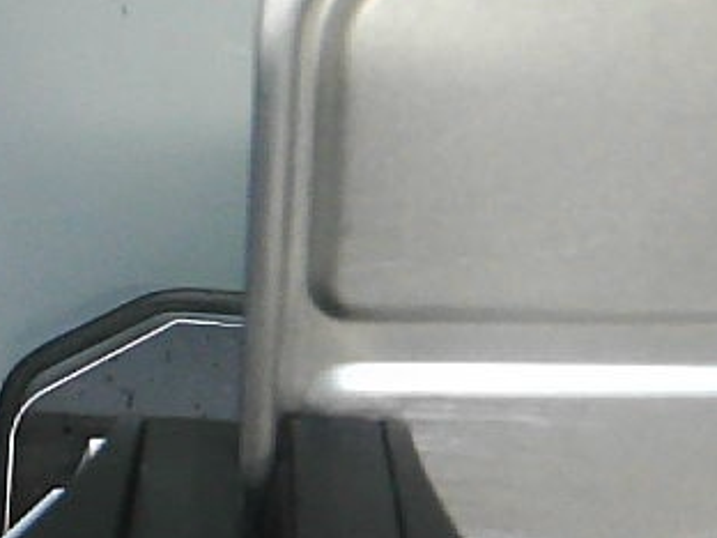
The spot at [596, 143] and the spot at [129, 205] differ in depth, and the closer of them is the spot at [596, 143].
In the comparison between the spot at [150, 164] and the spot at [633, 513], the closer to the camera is the spot at [633, 513].
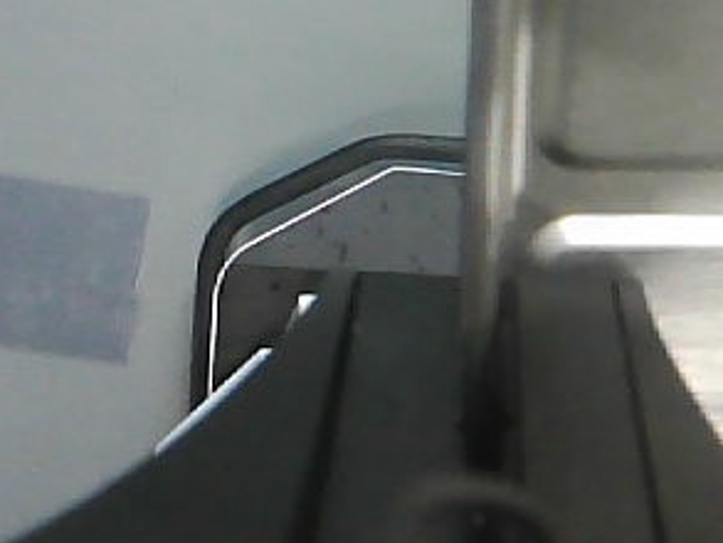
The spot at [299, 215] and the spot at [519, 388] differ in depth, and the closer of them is the spot at [519, 388].
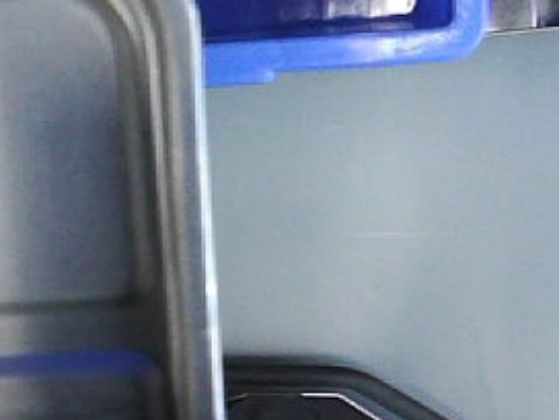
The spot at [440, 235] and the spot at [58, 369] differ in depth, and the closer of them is the spot at [58, 369].
